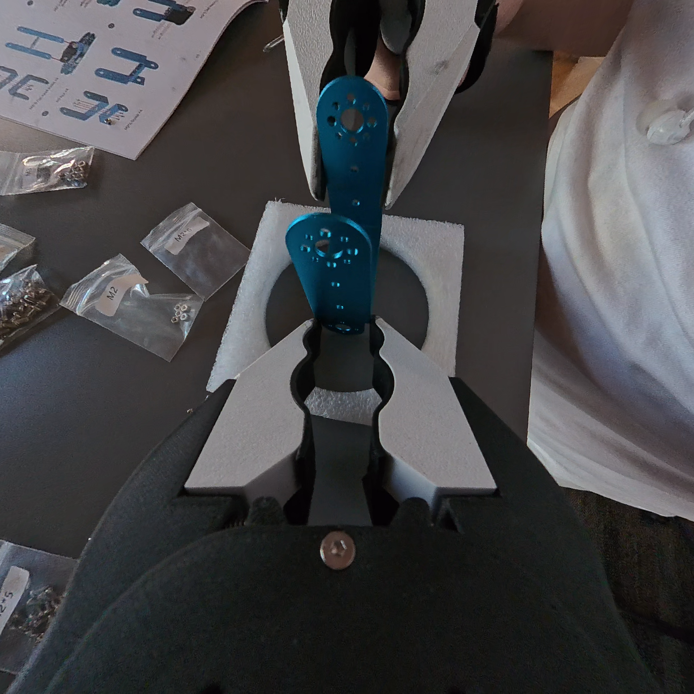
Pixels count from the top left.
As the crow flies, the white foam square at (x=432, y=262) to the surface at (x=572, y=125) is 12.7 cm.
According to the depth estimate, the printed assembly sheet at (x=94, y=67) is 23.5 cm from the camera.
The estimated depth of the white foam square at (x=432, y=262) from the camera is 16.6 cm.
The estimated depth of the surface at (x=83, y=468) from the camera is 14.1 cm.
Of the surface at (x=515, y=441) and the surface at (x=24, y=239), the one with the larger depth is the surface at (x=24, y=239).
